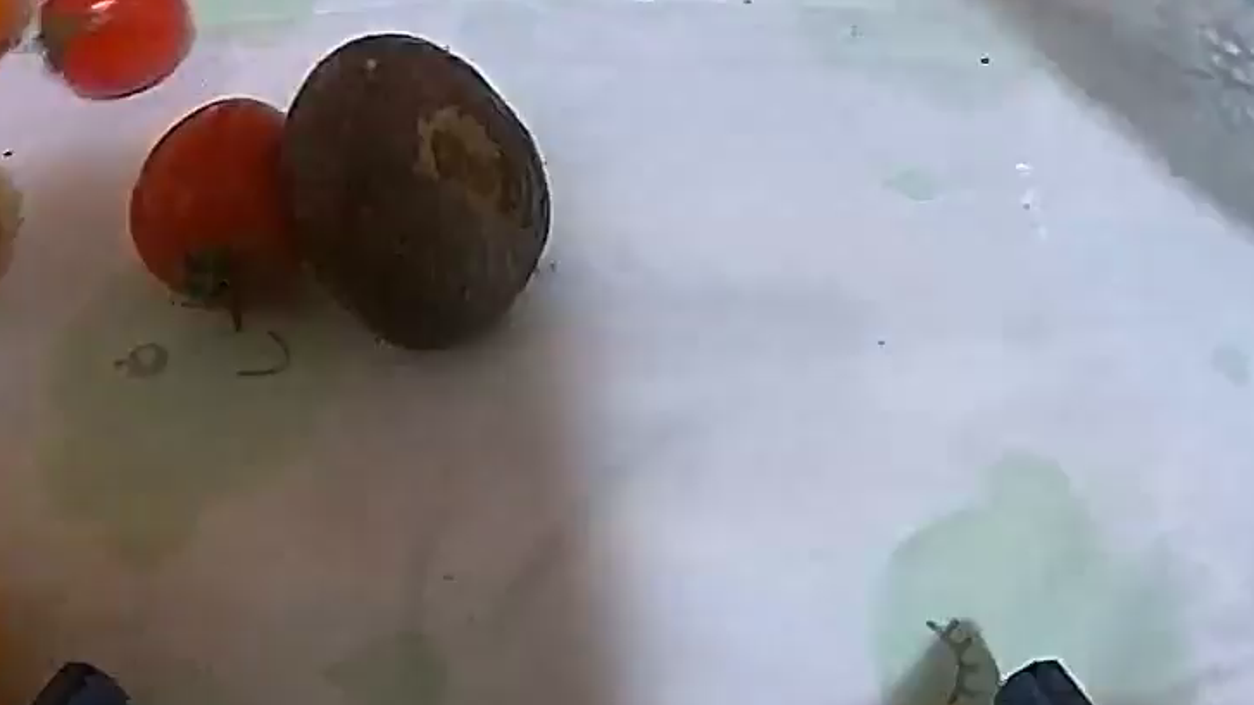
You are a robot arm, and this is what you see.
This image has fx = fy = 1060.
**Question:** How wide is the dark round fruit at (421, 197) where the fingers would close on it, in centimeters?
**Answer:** It measures about 3.9 cm.

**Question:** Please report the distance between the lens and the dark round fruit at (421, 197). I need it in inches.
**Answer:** About 5.0 in from the camera.

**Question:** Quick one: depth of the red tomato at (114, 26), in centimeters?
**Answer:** 16.5 cm from the camera.

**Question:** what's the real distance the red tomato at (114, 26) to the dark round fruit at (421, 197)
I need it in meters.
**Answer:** Approximately 0.079 m.

